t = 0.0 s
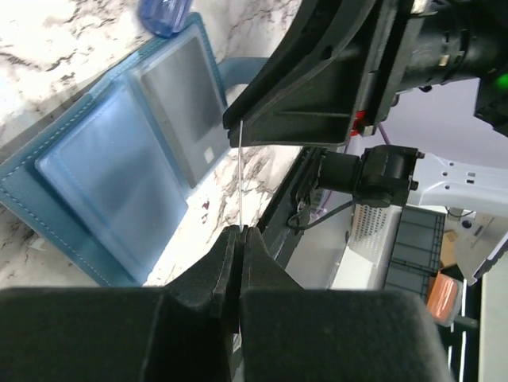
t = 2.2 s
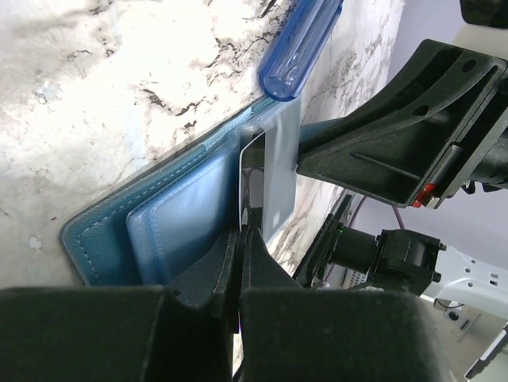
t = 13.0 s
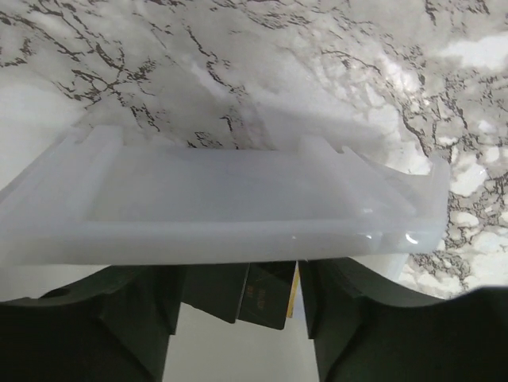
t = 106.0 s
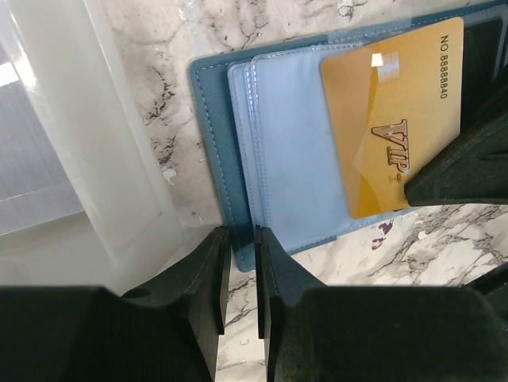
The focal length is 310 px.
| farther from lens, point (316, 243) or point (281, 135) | point (316, 243) |
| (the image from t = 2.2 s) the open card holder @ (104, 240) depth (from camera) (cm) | 9 |
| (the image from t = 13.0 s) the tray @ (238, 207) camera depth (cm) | 10 |
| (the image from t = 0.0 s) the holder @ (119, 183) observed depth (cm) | 15 |
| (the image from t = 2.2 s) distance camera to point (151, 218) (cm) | 10 |
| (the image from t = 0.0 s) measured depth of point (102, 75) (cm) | 15 |
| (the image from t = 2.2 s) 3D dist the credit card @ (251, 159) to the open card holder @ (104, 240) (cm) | 8 |
